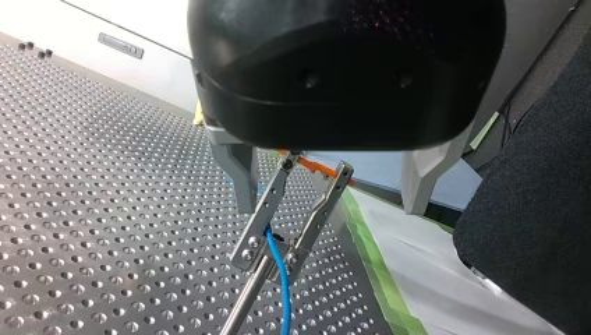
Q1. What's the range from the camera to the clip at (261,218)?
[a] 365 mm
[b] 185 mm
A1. [b]

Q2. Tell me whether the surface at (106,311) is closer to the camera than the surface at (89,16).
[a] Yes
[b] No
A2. [a]

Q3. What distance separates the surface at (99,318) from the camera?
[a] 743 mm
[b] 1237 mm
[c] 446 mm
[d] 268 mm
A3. [d]

